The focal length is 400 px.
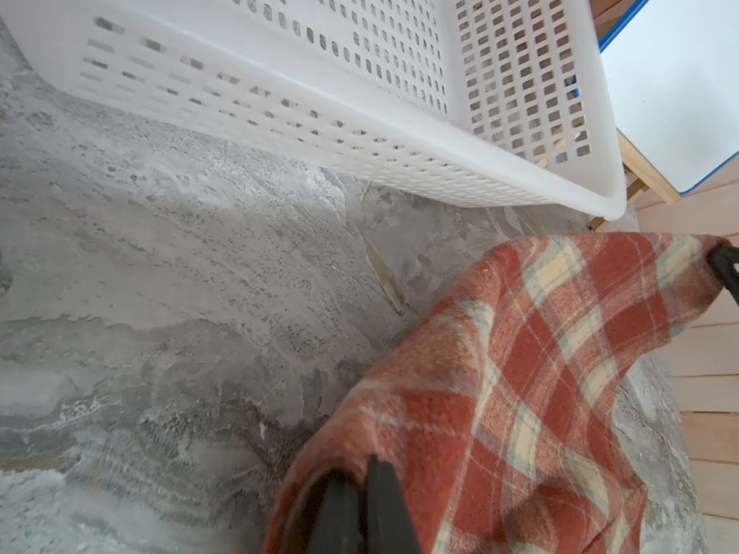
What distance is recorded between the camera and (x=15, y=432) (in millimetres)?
129

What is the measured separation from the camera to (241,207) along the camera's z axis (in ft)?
0.627

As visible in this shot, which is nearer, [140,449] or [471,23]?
[140,449]

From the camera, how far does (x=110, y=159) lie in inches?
6.18

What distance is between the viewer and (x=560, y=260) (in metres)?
0.273

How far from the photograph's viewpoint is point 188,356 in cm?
16.6

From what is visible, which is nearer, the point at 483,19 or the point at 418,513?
the point at 418,513

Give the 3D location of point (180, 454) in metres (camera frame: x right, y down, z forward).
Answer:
(-0.074, 0.064, 0.159)

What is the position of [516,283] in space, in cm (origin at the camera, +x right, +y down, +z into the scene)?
(8.9, 0.3, 24.5)

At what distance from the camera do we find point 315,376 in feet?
0.670

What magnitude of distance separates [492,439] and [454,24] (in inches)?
12.04

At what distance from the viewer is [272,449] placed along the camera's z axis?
184 mm

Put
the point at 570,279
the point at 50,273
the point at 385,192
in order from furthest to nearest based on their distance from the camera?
the point at 570,279, the point at 385,192, the point at 50,273

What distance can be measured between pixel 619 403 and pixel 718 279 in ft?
0.586

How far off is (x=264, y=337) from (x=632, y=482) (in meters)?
0.385

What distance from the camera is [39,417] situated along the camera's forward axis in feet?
0.437

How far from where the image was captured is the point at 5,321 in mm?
131

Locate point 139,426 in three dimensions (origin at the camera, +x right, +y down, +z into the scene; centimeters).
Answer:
(-8.6, 5.2, 15.1)

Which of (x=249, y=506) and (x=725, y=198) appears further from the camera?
(x=725, y=198)

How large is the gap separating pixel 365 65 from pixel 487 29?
0.394 ft

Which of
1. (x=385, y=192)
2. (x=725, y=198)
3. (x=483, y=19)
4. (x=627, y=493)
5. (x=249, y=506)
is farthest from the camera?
(x=725, y=198)

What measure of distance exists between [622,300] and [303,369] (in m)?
0.256

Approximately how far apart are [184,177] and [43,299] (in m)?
0.069
